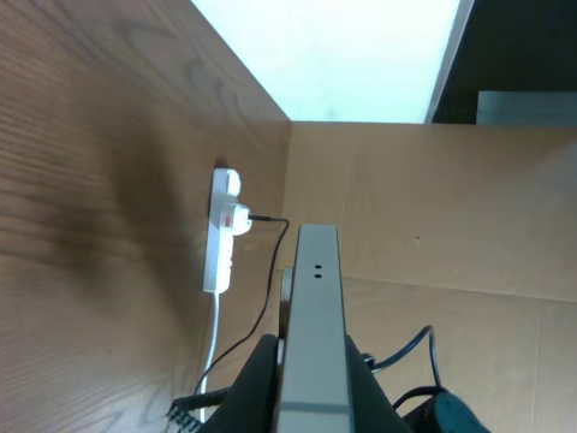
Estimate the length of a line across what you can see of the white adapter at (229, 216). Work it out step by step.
Physical size ~ 20.3 cm
Edges: (223, 291), (234, 171)
Size in the image = sqrt((234 - 223)**2 + (291 - 171)**2) = 121 px
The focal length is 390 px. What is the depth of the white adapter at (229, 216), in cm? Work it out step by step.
Depth = focal length * physical size / size in the image = 390 * 20.3 / 121 = 65.4 cm
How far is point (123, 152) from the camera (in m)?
0.423
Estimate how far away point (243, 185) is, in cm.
77.8
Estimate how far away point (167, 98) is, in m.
0.497
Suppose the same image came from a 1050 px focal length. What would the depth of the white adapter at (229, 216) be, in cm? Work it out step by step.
Depth = focal length * physical size / size in the image = 1050 * 20.3 / 121 = 176.2 cm
